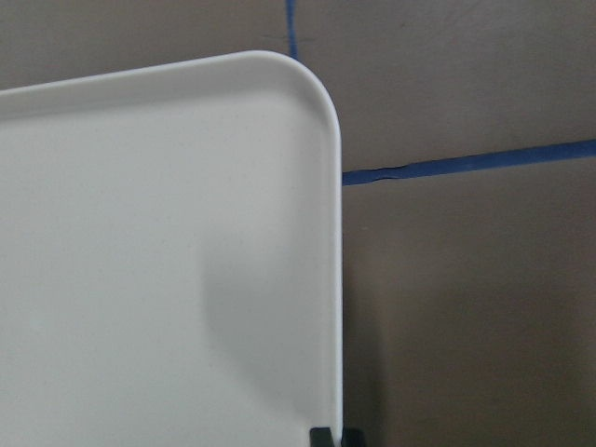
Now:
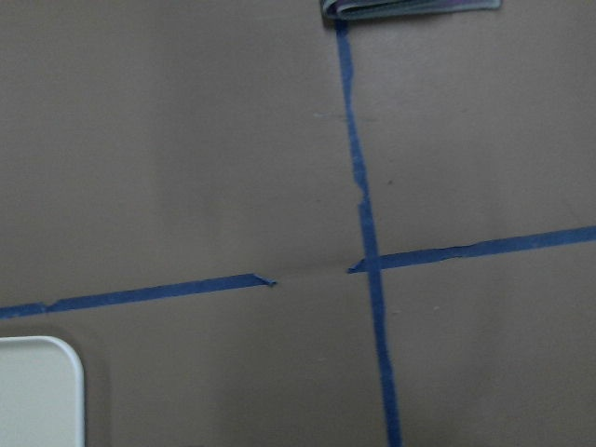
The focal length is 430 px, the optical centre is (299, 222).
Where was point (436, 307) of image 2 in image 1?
[364, 227]
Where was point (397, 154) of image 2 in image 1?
[339, 73]
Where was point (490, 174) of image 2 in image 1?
[429, 92]
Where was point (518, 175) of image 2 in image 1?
[458, 92]
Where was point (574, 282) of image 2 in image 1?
[507, 207]
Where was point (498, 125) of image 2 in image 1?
[443, 38]
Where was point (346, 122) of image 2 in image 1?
[294, 43]
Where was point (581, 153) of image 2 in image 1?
[531, 66]
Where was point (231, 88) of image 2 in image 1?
[195, 16]
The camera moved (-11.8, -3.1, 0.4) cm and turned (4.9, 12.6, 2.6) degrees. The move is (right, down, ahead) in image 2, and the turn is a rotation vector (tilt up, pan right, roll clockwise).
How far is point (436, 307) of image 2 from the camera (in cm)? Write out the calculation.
In image 1: (364, 227)
Lens distortion: small
With the camera's turn undone = (364, 227) rotated by (-4.9, -12.6, -2.6) degrees = (270, 263)
Parallax in x = 270 - 436 = -166 px
Pixels from centre = 270 - 299 = -29 px
Depth = (focal length * move right - pixels from centre * move ahead) / parallax = (430 * (-11.8) - (-29) * 0.4) / (-166) = (-5074 - (-11.6)) / (-166) = -5062.4 / (-166) = 30.5 cm
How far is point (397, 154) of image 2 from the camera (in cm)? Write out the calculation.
In image 1: (339, 73)
Lens distortion: small
With the camera's turn undone = (339, 73) rotated by (-4.9, -12.6, -2.6) degrees = (238, 113)
Parallax in x = 238 - 397 = -159 px
Pixels from centre = 238 - 299 = -61 px
Depth = (focal length * move right - pixels from centre * move ahead) / parallax = (430 * (-11.8) - (-61) * 0.4) / (-159) = (-5074 - (-24.4)) / (-159) = -5049.6 / (-159) = 31.8 cm
